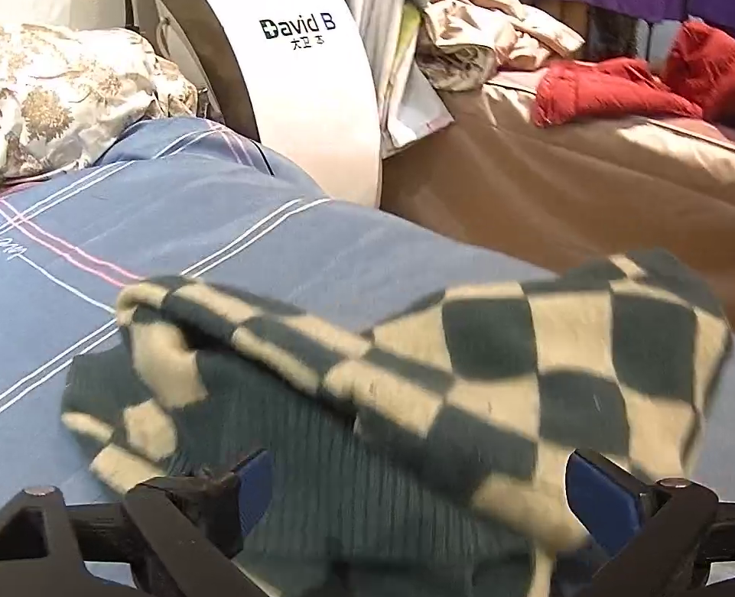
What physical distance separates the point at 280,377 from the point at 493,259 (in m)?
0.273

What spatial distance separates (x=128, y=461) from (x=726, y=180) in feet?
3.171

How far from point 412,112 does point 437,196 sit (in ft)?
0.644

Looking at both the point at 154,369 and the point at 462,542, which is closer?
the point at 462,542

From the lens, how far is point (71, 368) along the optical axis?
359 millimetres

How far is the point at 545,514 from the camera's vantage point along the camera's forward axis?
0.199 m

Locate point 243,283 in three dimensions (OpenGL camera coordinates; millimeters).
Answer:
(-100, 12, -454)

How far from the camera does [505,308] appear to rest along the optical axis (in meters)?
0.301

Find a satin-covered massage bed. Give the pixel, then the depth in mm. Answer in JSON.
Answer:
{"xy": [688, 197], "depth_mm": 881}

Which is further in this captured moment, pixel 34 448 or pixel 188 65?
pixel 188 65

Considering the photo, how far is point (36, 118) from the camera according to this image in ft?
2.016

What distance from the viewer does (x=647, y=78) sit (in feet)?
3.568

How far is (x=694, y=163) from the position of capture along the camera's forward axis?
2.804 ft

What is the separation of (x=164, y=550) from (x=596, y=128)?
1046 millimetres

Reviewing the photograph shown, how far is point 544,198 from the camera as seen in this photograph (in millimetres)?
1060

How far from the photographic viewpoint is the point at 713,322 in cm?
27.4

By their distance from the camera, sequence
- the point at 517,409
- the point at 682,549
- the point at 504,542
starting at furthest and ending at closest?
the point at 517,409
the point at 504,542
the point at 682,549

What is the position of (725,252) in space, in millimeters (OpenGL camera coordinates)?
(636, 86, -876)
